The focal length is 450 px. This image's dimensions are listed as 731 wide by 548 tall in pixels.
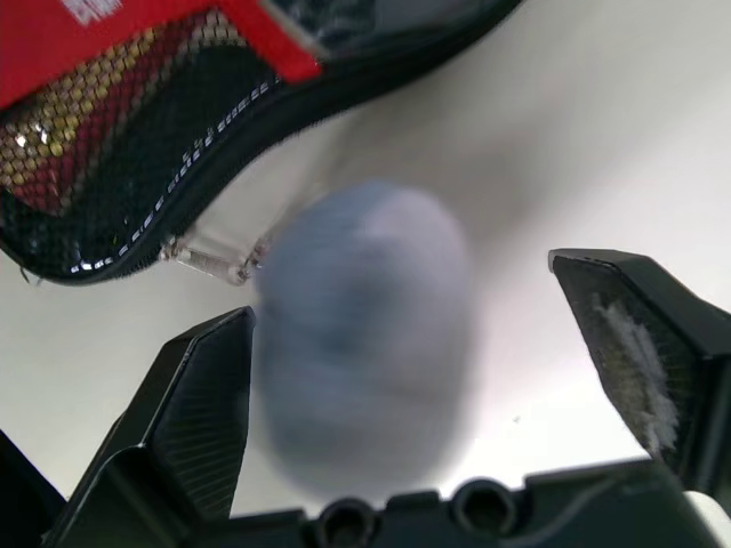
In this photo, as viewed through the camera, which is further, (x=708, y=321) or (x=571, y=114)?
(x=571, y=114)

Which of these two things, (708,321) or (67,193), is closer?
(708,321)

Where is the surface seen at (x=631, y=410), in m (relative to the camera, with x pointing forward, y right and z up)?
(0.077, 0.047, -0.024)

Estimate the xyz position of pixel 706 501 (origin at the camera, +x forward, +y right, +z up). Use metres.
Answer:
(0.065, 0.050, -0.033)

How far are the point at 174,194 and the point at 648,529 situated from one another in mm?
144

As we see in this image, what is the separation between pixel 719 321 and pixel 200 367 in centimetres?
8.0

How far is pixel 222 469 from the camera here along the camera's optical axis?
78 millimetres

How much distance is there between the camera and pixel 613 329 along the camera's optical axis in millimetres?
79

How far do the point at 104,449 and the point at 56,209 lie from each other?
0.396 ft

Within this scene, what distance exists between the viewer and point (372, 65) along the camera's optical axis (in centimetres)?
13.9

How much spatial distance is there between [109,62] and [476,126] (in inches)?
4.96

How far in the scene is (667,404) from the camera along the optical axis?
66 mm

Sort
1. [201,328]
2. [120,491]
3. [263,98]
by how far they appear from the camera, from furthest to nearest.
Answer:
[263,98]
[201,328]
[120,491]

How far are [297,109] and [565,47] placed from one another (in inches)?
4.00

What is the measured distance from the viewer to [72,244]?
15.1 cm

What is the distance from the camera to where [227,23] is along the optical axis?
0.457 ft

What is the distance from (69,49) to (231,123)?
5.7 cm

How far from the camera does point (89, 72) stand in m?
0.145

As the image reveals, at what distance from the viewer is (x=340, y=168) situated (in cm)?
16.0

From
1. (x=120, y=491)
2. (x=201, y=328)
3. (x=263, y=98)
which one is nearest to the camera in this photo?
(x=120, y=491)

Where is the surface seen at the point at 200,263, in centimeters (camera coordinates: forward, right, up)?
(15.6, -5.5, 0.4)

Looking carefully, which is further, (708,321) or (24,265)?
(24,265)

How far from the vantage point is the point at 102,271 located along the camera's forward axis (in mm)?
152
